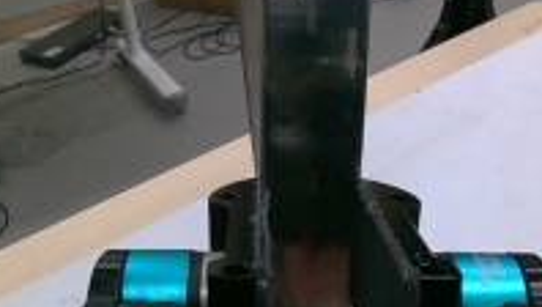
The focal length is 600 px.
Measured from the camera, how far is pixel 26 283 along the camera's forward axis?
39.5 centimetres

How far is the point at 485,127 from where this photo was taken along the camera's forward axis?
48.9 centimetres

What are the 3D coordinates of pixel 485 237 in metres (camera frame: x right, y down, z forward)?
(0.139, 0.055, 0.387)

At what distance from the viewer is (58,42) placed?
2.21 metres

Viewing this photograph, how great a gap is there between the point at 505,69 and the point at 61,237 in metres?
0.42

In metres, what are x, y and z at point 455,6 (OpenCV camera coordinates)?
(0.442, -0.348, 1.471)

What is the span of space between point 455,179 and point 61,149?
1461 millimetres

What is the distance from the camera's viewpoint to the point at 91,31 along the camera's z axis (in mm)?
2241

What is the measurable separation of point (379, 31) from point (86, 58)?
1.05 meters

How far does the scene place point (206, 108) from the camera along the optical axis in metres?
1.82

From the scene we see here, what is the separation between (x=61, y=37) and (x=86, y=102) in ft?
1.51

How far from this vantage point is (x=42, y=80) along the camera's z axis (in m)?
2.06

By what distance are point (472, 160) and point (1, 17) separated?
1689 mm

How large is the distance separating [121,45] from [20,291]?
5.848ft

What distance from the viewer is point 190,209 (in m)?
0.43

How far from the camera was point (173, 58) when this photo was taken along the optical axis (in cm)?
211.4

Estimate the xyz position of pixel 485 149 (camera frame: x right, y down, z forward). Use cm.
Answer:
(16.5, -0.2, 46.4)

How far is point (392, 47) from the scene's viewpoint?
2.01 m
